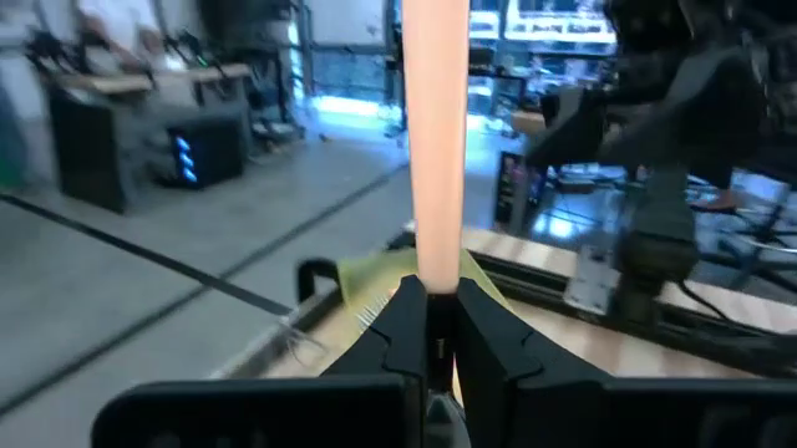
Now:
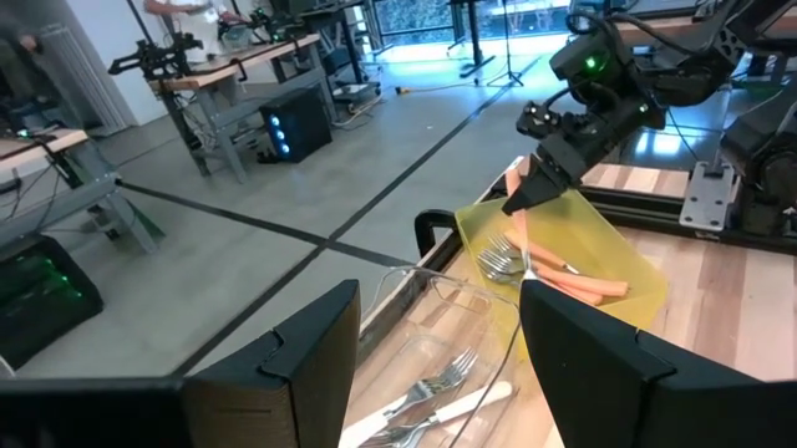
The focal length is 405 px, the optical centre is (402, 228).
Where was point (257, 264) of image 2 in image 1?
[123, 297]
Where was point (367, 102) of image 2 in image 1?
[289, 143]
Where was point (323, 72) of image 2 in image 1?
[246, 106]
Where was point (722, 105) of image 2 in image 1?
[605, 201]
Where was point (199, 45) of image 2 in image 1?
[107, 46]
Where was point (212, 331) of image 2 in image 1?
[39, 376]
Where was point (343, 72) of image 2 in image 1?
[268, 110]
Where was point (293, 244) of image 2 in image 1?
[174, 280]
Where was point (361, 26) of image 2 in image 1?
[295, 70]
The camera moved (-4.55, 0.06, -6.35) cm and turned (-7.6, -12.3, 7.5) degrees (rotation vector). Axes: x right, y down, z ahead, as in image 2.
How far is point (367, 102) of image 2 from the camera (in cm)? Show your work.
Same point in image 1: (289, 143)
Lens distortion: small
Corrected for the turn = (289, 143) rotated by (7.6, 12.3, -7.5) degrees = (363, 99)
Disparity in x = 363 - 367 = -4 px, too small to triangulate
Depth ≈ 427.7 cm
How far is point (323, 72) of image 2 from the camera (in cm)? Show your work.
Same point in image 1: (246, 106)
Lens distortion: small
Corrected for the turn = (246, 106) rotated by (7.6, 12.3, -7.5) degrees = (317, 70)
Disparity in x = 317 - 323 = -6 px, too small to triangulate
Depth ≈ 361.4 cm
